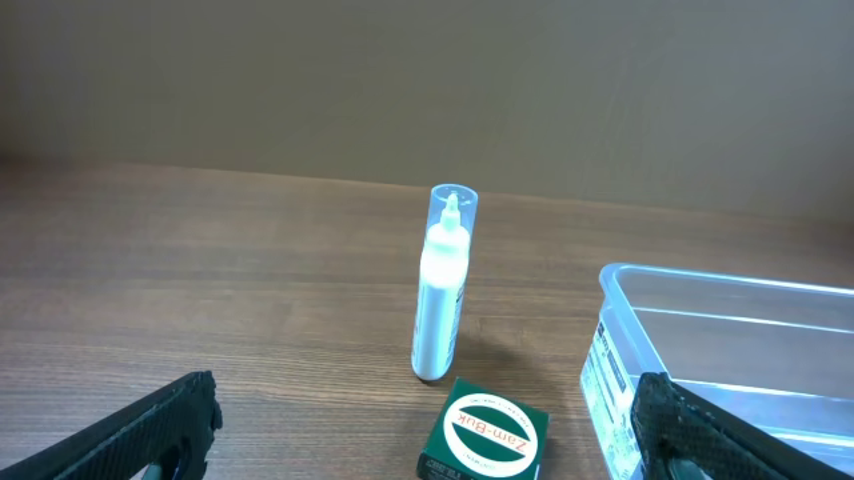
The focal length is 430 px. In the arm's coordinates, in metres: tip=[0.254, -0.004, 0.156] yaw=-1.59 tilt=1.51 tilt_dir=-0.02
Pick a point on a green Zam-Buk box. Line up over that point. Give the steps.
Green Zam-Buk box: pixel (486, 434)
Spot straight below the gripper: below the picture
Gap right in the picture ≈ 0.051 m
Gap up in the picture ≈ 0.100 m
Picture right, in the arm's axes = (cos(yaw), sin(yaw)) = (cos(-1.59), sin(-1.59)) = (-0.019, -1.000)
Picture up, in the arm's axes = (-sin(yaw), cos(yaw)) = (1.000, -0.019)
Move = gap right × picture right + gap up × picture up = 0.051 × (-0.019, -1.000) + 0.100 × (1.000, -0.019) = (0.099, -0.053) m
Target = tip + move = (0.254, -0.004) + (0.099, -0.053) = (0.353, -0.057) m
Distance to move = √(0.099² + (-0.053)²) = 0.112 m
Already lined up (within 0.02 m)? 0.112 ≥ 0.02, so no
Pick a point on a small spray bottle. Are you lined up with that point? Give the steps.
Small spray bottle: pixel (443, 283)
Spot straight below the gripper: below the picture
Gap right in the picture ≈ 0.018 m
Gap up in the picture ≈ 0.155 m
Picture right, in the arm's axes = (cos(yaw), sin(yaw)) = (cos(-1.59), sin(-1.59)) = (-0.019, -1.000)
Picture up, in the arm's axes = (-sin(yaw), cos(yaw)) = (1.000, -0.019)
Move = gap right × picture right + gap up × picture up = 0.018 × (-0.019, -1.000) + 0.155 × (1.000, -0.019) = (0.155, -0.021) m
Target = tip + move = (0.254, -0.004) + (0.155, -0.021) = (0.409, -0.025) m
Distance to move = √(0.155² + (-0.021)²) = 0.156 m
Lined up (within 0.02 m)? 0.156 ≥ 0.02, so no
